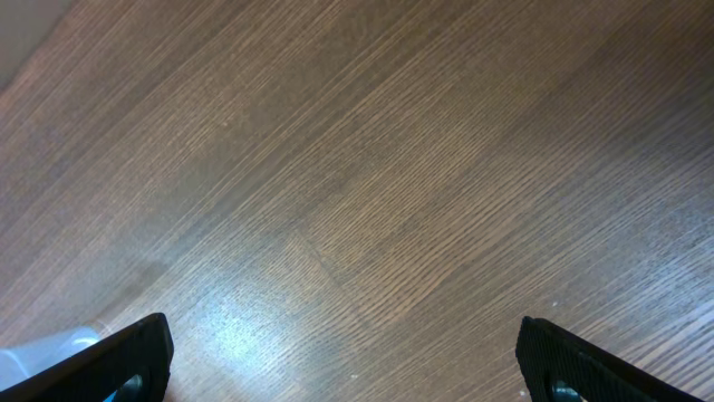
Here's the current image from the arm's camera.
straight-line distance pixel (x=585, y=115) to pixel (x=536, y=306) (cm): 13.6
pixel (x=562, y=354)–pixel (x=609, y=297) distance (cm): 21.1
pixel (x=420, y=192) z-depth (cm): 26.6
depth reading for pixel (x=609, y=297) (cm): 24.2
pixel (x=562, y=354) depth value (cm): 7.7
